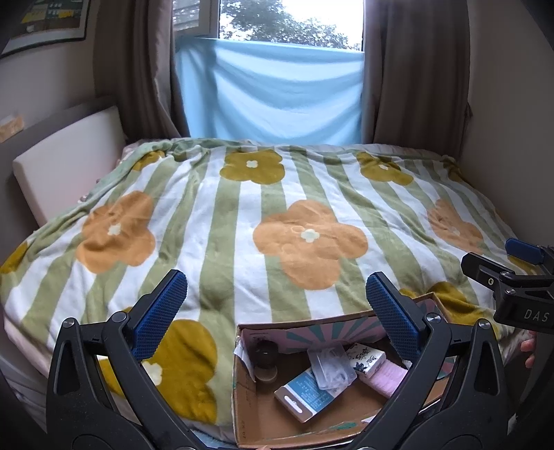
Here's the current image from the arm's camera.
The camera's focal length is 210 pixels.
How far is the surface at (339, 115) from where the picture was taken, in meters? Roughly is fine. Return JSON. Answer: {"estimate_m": 1.14}
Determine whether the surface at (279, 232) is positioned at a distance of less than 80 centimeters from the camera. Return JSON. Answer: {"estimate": true}
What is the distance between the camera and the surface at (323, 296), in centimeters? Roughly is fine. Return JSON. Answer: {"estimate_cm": 39}
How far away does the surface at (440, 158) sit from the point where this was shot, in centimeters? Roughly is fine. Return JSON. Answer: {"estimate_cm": 95}
